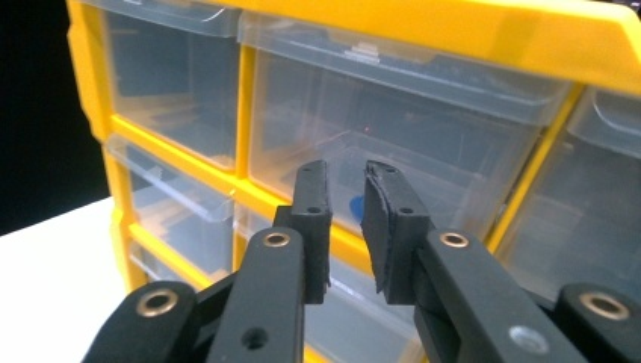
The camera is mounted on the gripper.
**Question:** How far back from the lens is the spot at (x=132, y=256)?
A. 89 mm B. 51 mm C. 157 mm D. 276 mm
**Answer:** D.

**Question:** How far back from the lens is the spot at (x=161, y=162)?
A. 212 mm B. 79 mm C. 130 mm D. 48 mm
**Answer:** A.

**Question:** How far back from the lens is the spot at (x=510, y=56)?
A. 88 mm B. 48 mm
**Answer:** A.

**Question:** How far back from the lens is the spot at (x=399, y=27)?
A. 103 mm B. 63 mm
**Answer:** A.

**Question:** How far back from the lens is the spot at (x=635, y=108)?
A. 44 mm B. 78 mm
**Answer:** B.

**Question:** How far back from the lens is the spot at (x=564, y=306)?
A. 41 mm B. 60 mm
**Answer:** B.

